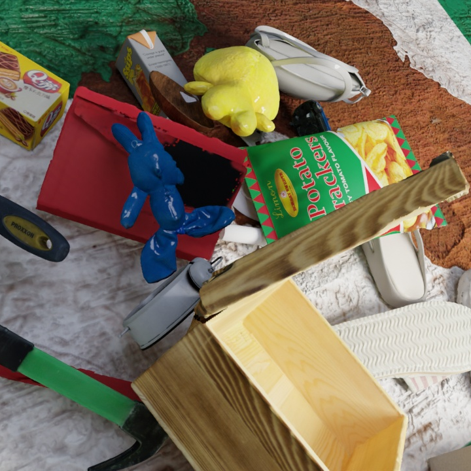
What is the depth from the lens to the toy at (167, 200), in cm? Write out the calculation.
Edge pixels: (112, 125), (206, 235)
Physical size across the view: about 15.2 cm
Size in the image = sqrt((206 - 112)^2 + (235 - 125)^2) = 145 px
Focal length: about 600 px
Distance from the camera = focal length * physical size / size in the image = 600 * 15.2 / 145 = 62.9 cm
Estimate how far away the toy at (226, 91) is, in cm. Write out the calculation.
Edge pixels: (184, 89), (279, 89)
Physical size across the view: about 13.0 cm
Size in the image = 279 - 184 = 95 px
Distance from the camera = focal length * physical size / size in the image = 600 * 13.0 / 95 = 82.1 cm
